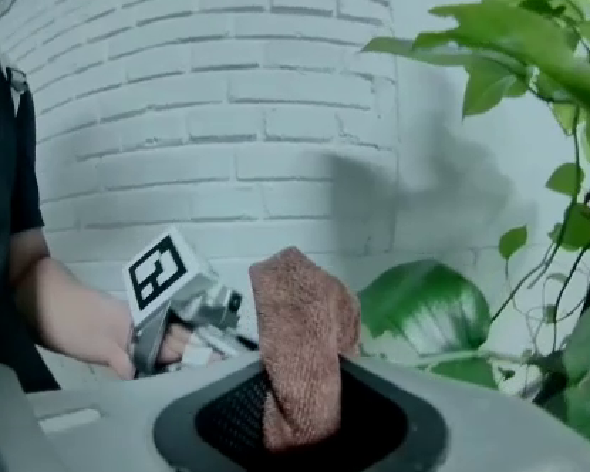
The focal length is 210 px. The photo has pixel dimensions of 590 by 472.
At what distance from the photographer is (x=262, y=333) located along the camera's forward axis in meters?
0.09

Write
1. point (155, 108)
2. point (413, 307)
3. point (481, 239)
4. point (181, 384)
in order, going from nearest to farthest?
point (181, 384), point (413, 307), point (155, 108), point (481, 239)

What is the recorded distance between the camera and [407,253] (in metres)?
0.41

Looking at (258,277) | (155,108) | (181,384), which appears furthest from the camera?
(155,108)

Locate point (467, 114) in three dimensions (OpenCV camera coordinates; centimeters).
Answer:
(25.9, -18.9, 24.8)

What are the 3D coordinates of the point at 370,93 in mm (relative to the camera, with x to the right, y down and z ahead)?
(132, -258, 334)

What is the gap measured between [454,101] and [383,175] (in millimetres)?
242

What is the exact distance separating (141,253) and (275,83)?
327 millimetres

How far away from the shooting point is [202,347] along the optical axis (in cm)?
14.0

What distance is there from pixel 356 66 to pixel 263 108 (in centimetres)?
18.6

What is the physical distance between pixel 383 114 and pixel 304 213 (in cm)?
23.3

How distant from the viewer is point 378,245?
1.299 feet

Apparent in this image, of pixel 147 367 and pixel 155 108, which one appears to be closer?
pixel 147 367

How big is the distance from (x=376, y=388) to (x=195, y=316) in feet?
0.44

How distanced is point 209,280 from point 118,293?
14.78 inches

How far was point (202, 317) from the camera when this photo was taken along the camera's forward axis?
0.15 m

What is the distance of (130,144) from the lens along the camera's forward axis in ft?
1.04

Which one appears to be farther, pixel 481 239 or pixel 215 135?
pixel 481 239

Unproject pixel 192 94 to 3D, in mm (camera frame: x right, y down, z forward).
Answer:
(-175, -240, 312)

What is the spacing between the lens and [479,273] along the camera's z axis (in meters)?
0.44

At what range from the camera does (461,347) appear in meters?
0.14

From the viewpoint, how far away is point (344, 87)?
33.0 cm
